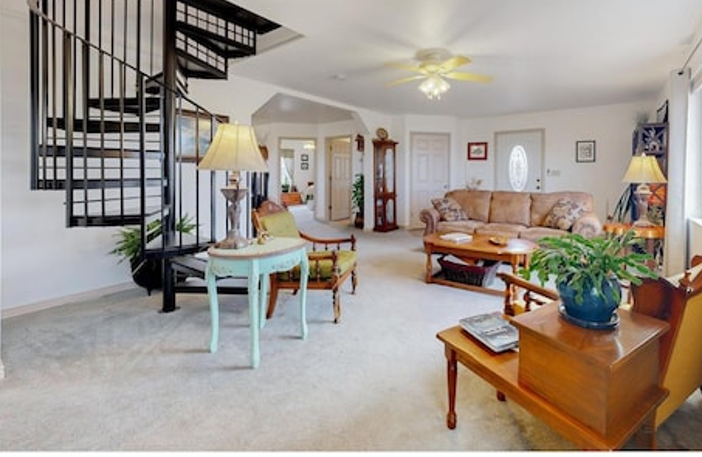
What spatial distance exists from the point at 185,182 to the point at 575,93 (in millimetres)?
5446

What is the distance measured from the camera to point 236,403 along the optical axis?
1.79 m

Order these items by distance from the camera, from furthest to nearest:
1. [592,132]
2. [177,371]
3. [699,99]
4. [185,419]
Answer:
[592,132], [699,99], [177,371], [185,419]

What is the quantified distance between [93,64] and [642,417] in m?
4.46

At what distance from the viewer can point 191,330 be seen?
2.70 m

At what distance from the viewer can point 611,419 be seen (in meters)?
0.89

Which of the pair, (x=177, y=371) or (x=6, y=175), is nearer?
(x=177, y=371)

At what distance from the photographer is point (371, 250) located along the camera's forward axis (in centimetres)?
524

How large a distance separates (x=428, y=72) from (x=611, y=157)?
13.9 feet

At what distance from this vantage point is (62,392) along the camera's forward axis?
2023 mm

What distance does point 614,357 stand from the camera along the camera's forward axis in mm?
851

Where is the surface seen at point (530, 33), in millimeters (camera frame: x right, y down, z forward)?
(1583, -1705, 2683)

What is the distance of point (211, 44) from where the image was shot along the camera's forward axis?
344 centimetres

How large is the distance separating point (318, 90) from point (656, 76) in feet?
14.8

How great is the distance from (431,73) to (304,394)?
297 cm

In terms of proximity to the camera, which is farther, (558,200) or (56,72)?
(558,200)

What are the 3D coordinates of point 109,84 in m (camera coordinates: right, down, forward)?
(-2.15, -1.35, 3.58)

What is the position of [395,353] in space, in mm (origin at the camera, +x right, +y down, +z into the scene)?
(312, 773, 2138)

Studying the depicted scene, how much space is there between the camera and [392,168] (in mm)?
6790

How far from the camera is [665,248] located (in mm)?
2960

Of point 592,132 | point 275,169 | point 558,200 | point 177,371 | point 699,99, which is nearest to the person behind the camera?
point 177,371

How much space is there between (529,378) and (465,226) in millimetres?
3740

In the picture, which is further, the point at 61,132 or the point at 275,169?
the point at 275,169
